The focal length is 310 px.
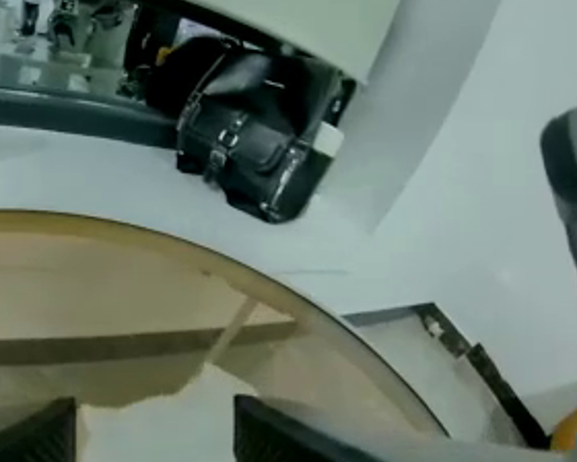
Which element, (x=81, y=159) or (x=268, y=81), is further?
(x=268, y=81)

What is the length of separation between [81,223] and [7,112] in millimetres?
428

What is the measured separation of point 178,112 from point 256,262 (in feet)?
1.431

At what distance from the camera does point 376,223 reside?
76.8 centimetres

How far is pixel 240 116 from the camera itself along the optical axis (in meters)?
0.530

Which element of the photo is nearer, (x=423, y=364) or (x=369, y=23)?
(x=369, y=23)

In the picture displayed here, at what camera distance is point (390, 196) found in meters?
0.742

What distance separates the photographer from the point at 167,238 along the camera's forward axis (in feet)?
0.871

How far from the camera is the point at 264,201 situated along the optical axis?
556 mm

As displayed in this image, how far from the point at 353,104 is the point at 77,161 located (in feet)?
2.191

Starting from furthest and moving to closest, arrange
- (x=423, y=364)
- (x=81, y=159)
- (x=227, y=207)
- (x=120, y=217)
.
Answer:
(x=423, y=364), (x=227, y=207), (x=81, y=159), (x=120, y=217)

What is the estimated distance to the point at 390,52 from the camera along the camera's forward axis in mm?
733

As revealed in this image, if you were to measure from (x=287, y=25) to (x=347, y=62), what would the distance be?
0.611 feet

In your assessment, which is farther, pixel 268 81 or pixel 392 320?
pixel 392 320

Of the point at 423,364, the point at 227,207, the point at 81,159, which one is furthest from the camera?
the point at 423,364

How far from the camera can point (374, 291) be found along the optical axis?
1033 mm

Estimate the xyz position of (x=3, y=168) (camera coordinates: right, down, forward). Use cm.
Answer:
(-39.3, -10.2, 31.4)

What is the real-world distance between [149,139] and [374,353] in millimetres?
593

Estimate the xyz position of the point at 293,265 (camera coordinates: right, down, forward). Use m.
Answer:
(0.011, 0.068, 0.647)

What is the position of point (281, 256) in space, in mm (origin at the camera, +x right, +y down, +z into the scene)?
(-12, 47, 583)

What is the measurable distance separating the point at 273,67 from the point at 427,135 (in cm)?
34.5

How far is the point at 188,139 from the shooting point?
22.07 inches

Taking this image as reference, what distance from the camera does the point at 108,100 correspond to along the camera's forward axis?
589 millimetres
